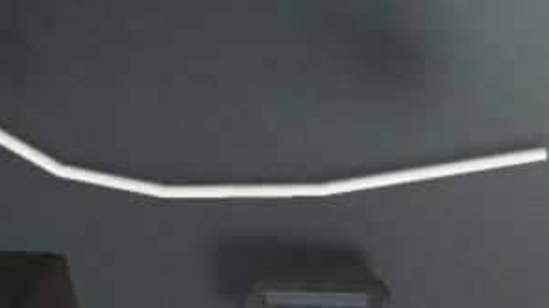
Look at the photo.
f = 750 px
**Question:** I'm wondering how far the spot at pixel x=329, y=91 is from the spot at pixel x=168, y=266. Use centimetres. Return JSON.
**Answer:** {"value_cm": 7.0}

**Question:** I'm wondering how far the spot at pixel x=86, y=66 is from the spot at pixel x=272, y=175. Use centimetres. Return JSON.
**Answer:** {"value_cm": 5.2}

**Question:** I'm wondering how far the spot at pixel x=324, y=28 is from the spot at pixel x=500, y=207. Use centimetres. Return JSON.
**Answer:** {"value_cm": 6.4}

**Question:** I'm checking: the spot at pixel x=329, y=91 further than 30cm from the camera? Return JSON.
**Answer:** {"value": false}

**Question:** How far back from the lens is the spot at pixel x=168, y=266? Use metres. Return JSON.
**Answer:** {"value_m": 0.212}

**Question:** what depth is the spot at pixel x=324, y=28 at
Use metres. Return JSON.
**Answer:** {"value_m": 0.173}

